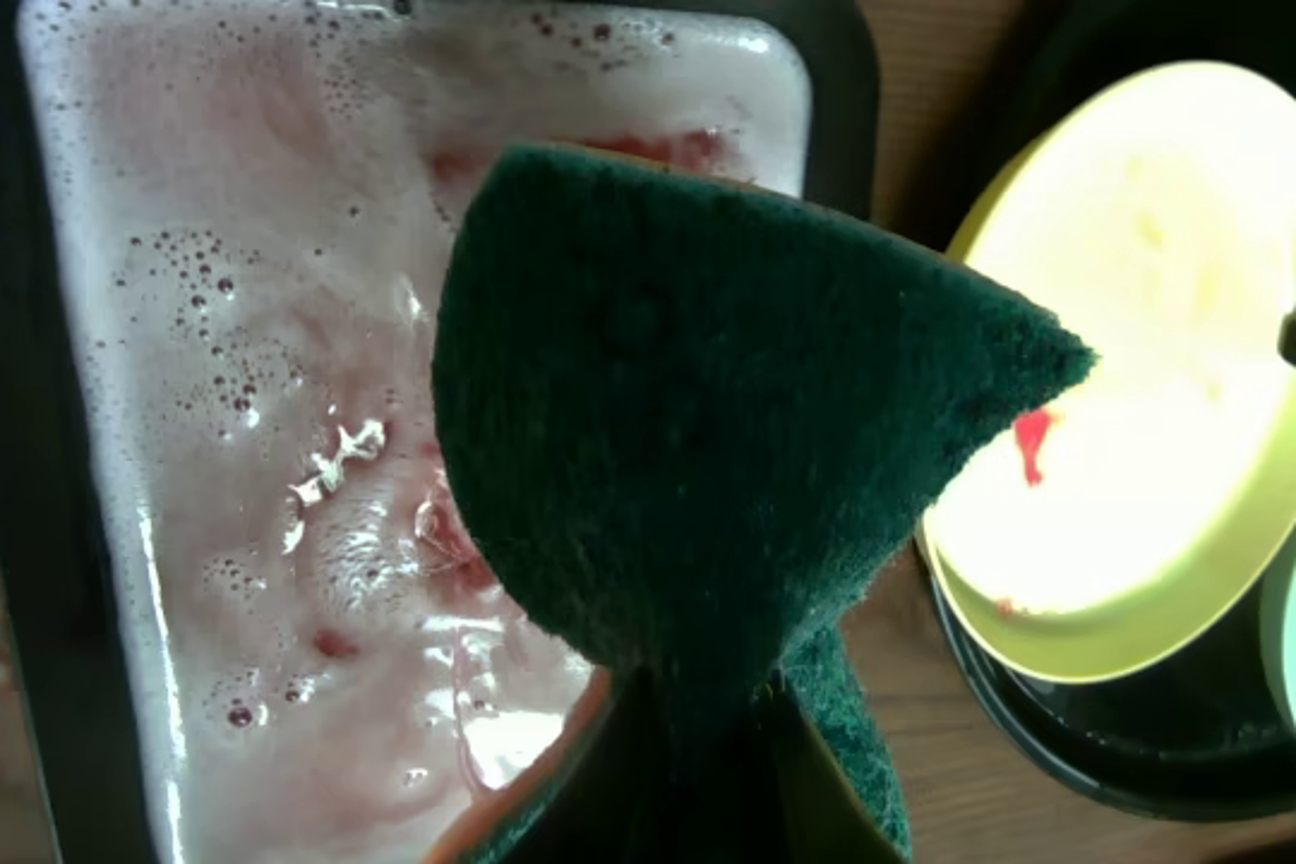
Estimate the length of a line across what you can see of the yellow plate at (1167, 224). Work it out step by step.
Actual span: about 18.6 cm
Edge pixels: (1112, 675), (1176, 66)
Span in pixels = sqrt((1176 - 1112)^2 + (675 - 66)^2) = 612 px
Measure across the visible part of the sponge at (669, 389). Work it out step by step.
Actual span: about 6.0 cm
Edge pixels: (493, 566), (842, 216)
Span in pixels = sqrt((842 - 493)^2 + (566 - 216)^2) = 494 px
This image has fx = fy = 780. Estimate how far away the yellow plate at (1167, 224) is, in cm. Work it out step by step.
Distance from the camera = focal length * actual span / span in pixels = 780 * 18.6 / 612 = 23.7 cm
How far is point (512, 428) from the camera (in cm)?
9.4
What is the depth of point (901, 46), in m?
0.21
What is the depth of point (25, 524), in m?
0.17
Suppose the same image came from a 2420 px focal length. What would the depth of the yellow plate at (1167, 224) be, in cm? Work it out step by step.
Distance from the camera = focal length * actual span / span in pixels = 2420 * 18.6 / 612 = 73.5 cm
